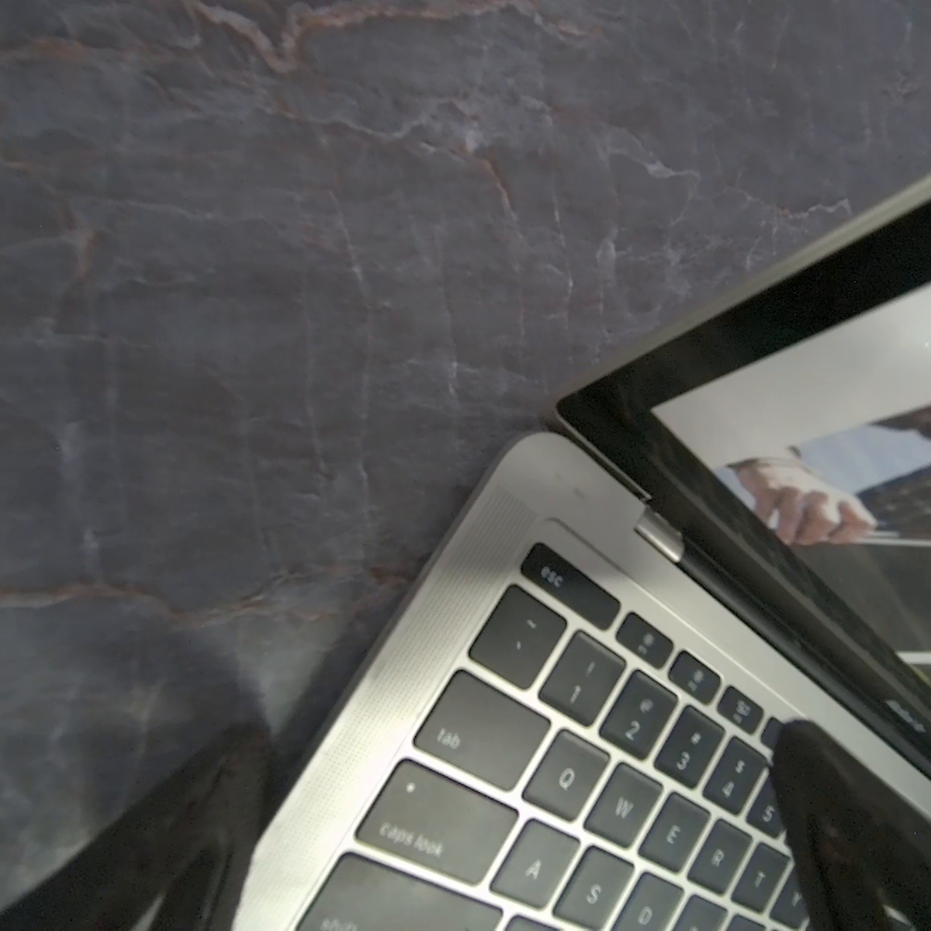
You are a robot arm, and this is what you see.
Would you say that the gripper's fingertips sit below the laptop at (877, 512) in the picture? Yes.
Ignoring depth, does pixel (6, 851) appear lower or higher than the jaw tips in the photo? Lower.
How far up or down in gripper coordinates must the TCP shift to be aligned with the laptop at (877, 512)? Up: 1.5 inches.
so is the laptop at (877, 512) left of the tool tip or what No.
